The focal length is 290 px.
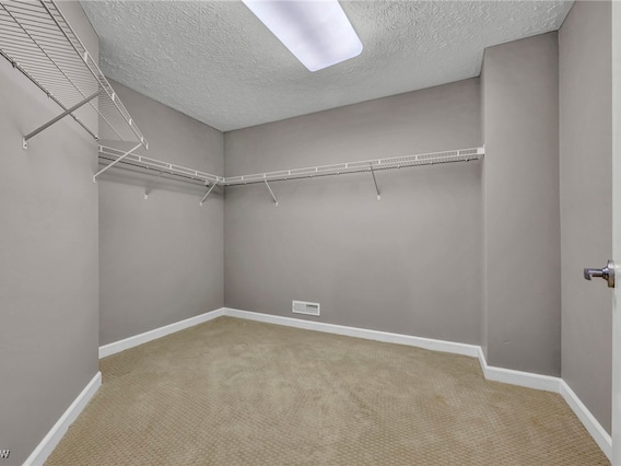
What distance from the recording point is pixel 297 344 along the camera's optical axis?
2.63 metres

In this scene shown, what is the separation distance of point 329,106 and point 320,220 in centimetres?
116

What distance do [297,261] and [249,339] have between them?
3.03ft

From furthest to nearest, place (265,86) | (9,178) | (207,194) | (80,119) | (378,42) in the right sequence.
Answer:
(207,194), (265,86), (378,42), (80,119), (9,178)

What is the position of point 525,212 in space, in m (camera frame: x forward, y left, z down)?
(1.98, -1.42, -0.13)

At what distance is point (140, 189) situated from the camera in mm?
2543

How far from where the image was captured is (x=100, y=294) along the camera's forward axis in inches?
87.5

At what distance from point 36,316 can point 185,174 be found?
1897mm

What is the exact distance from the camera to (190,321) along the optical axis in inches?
119

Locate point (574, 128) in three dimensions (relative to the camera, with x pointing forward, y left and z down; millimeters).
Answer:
(1692, -1482, -588)

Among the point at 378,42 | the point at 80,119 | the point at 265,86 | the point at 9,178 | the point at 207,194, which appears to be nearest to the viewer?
the point at 9,178

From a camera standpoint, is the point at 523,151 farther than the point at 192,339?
No

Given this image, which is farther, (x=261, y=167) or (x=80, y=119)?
(x=261, y=167)

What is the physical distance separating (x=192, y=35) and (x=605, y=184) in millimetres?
2395

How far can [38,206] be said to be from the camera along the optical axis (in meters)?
1.22

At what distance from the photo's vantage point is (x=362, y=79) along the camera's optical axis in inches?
95.8

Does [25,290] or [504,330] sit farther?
[504,330]

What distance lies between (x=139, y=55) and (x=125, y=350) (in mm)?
2322

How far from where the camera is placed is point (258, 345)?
8.48 feet

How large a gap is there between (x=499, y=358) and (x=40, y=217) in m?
2.78

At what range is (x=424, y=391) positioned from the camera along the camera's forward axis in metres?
1.88

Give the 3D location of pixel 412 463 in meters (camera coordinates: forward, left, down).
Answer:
(1.28, -0.44, 1.00)

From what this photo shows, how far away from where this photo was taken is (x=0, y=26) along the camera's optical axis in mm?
1019
